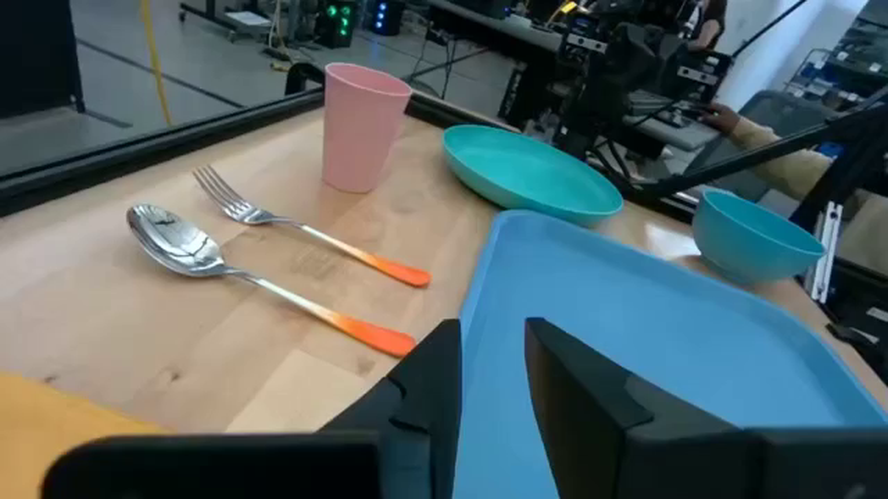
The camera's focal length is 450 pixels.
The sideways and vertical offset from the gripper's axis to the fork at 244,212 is 18 cm to the left and 4 cm down.
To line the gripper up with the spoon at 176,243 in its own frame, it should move 18 cm to the left and 4 cm down.
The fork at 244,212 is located 31 cm from the end effector's fingertips.
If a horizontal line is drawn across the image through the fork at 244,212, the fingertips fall below it.
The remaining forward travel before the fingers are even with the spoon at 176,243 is 17 cm.
